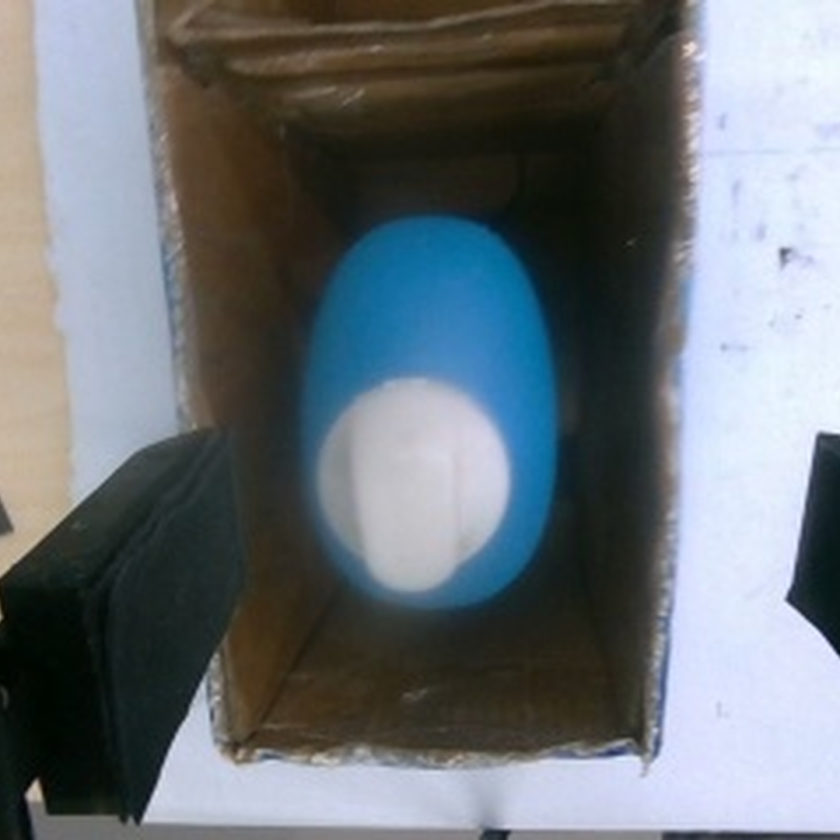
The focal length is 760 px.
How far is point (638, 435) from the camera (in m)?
0.17
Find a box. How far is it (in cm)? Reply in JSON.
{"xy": [362, 113], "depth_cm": 21.3}
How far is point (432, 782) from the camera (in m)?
0.35
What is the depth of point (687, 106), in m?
0.14
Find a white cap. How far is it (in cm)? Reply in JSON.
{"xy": [411, 460], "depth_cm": 12.1}
